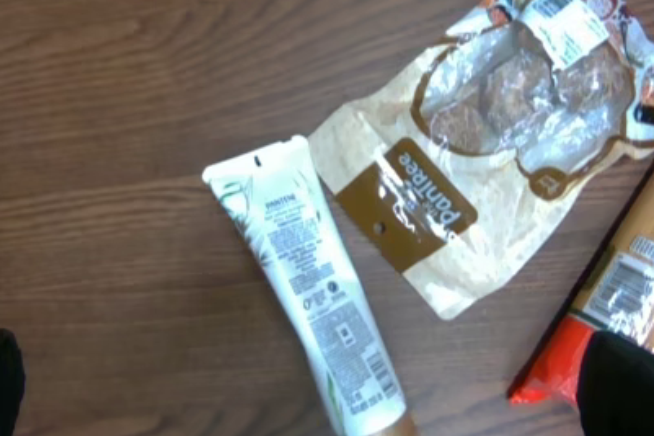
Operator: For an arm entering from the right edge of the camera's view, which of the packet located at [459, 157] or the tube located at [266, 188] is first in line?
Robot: the packet
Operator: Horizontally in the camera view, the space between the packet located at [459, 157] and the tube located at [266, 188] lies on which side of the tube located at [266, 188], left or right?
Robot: right
